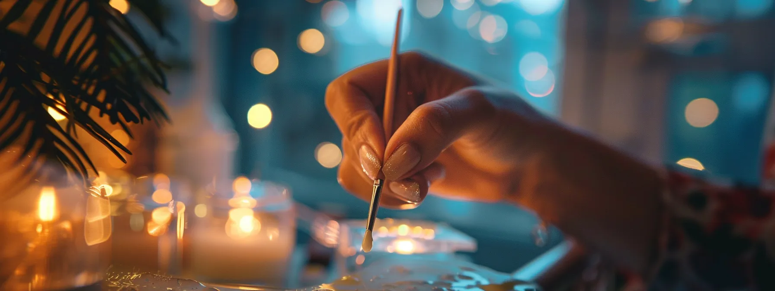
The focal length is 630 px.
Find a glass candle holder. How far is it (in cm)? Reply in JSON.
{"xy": [242, 235], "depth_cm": 43.1}
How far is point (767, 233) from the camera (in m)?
0.493
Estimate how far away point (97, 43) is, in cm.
26.6
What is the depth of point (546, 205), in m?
0.519
